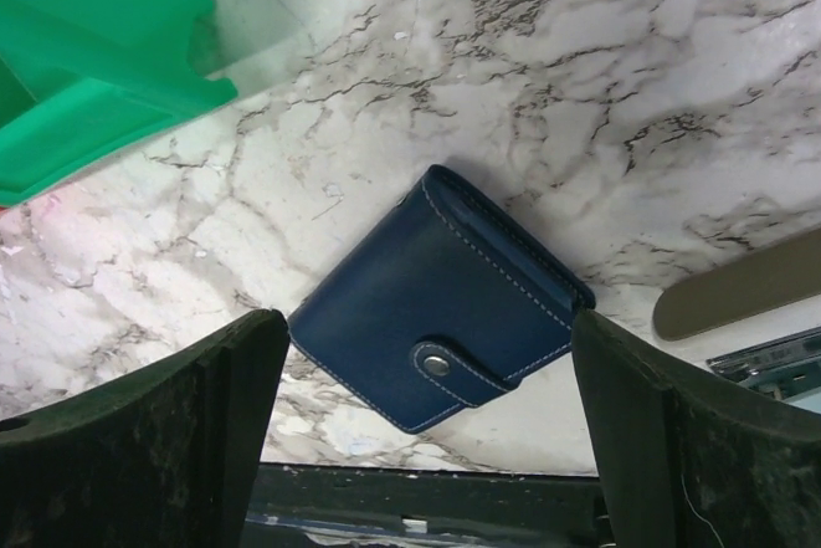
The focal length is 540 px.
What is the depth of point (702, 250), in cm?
16.3
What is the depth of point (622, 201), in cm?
16.2
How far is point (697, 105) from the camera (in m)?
0.140
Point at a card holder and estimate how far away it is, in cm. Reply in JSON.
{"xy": [435, 318], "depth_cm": 18.9}
